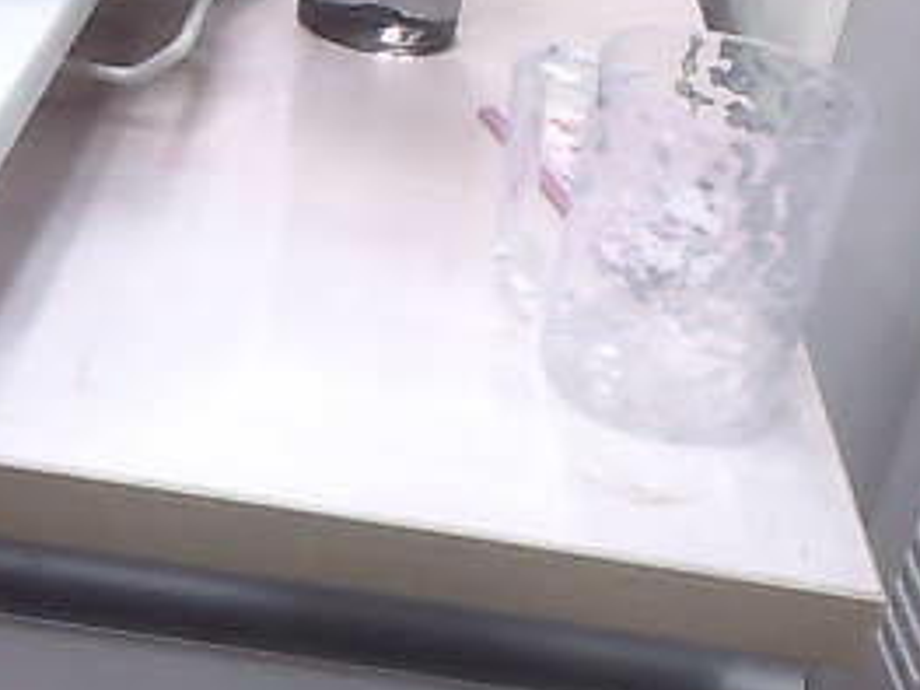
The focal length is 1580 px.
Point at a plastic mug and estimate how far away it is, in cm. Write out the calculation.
Position in the image: (683, 236)
Edges: (593, 415), (714, 31)
Span in pixels = √((714 - 593)² + (415 - 31)²) = 403 px
True span ≈ 11.6 cm
Depth = focal length · true span / span in pixels = 1580 · 11.6 / 403 = 45.5 cm
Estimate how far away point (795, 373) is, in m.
0.50
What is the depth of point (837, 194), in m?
0.42
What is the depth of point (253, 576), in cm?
41.7
